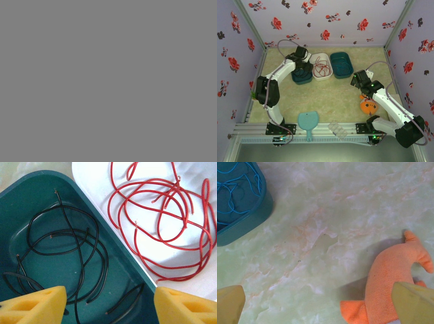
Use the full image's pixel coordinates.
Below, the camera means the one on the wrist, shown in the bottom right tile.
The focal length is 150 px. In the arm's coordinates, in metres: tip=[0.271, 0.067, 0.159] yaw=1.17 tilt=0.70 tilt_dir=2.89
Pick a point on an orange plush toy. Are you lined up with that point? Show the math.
Orange plush toy: pixel (390, 278)
Where the gripper would land, going straight down: (329, 279)
Offset right in the picture ~ 0.076 m
Offset up in the picture ~ 0.002 m
Picture right, in the arm's axes = (cos(yaw), sin(yaw)) = (cos(1.17), sin(1.17)) = (0.390, 0.921)
Picture up, in the arm's axes = (-sin(yaw), cos(yaw)) = (-0.921, 0.390)
Move = offset right * picture right + offset up * picture up = 0.076 * (0.390, 0.921) + 0.002 * (-0.921, 0.390) = (0.028, 0.071) m
Target = tip + move = (0.271, 0.067) + (0.028, 0.071) = (0.299, 0.138) m
Length of the move = sqrt(0.028**2 + 0.071**2) = 0.076 m
Lined up (within 0.02 m)? 0.076 >= 0.02, so no
